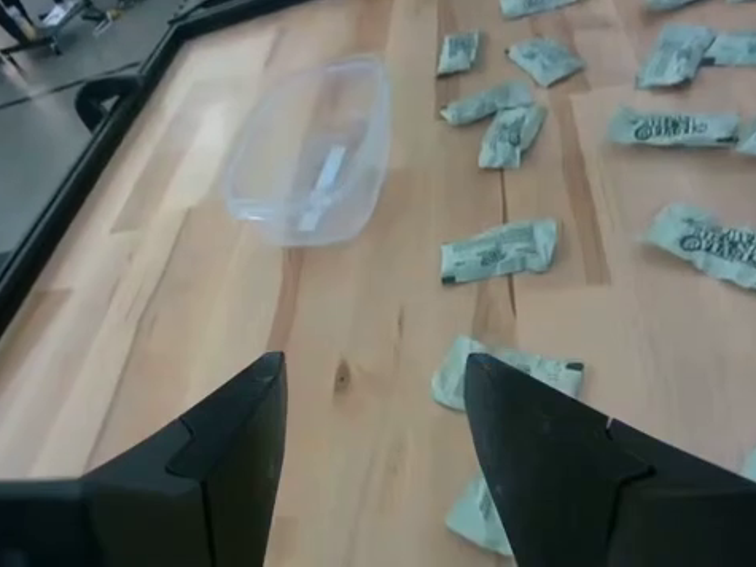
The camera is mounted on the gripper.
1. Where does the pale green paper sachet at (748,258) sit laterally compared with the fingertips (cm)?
16.9 cm to the right
